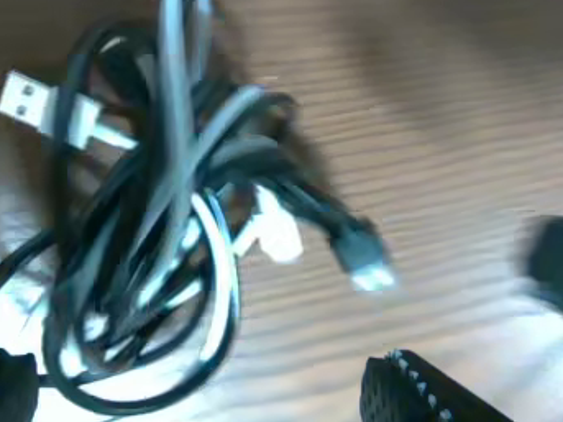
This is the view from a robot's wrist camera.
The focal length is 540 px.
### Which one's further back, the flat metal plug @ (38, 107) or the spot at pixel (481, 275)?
the spot at pixel (481, 275)

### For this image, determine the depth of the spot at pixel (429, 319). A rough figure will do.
23 cm

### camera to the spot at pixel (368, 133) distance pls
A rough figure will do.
20 cm

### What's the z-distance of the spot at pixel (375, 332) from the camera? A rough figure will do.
22 cm

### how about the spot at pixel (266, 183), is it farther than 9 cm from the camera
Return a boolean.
true

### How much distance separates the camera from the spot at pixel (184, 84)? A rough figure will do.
14 cm

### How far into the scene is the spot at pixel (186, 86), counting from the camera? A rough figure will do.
14 cm

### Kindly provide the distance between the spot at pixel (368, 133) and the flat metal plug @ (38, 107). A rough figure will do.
12 cm

